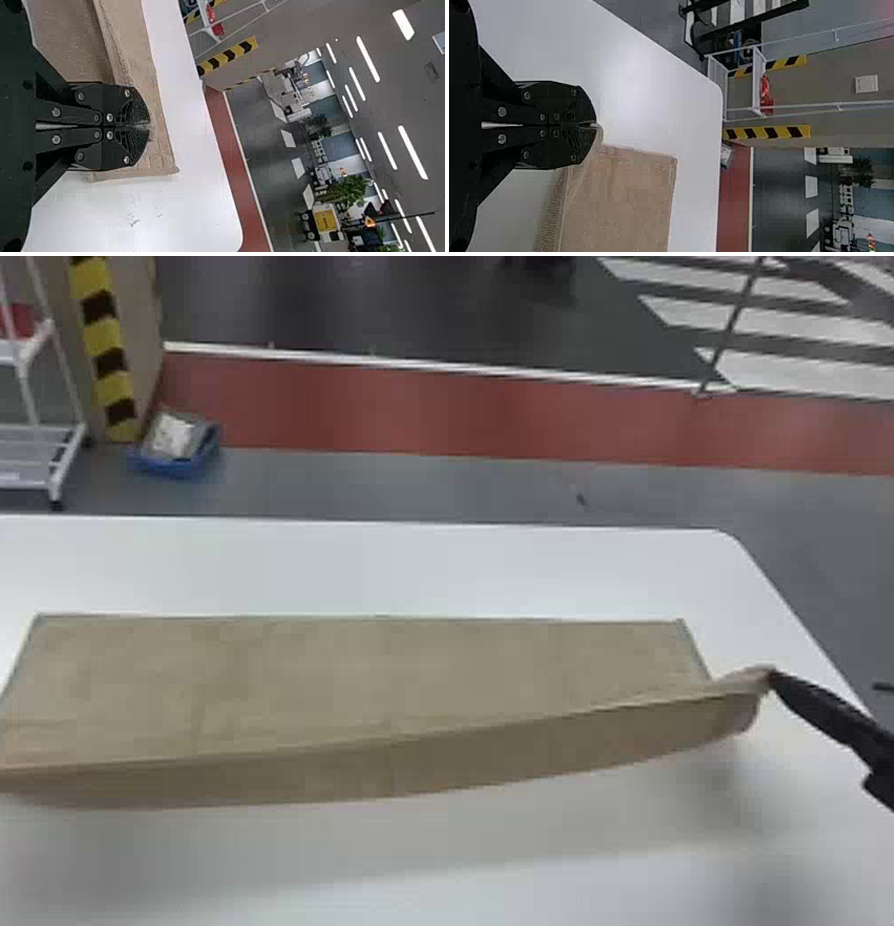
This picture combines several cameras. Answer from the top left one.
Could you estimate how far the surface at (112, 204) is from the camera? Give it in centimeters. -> approx. 29.9 centimeters
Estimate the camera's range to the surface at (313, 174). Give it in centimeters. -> approx. 914.0 centimeters
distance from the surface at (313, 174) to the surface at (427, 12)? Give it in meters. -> approx. 7.268 meters
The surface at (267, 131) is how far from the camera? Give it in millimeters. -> approx. 5130 millimeters
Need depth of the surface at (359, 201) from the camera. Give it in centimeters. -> approx. 772.3 centimeters
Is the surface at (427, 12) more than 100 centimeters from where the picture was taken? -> yes
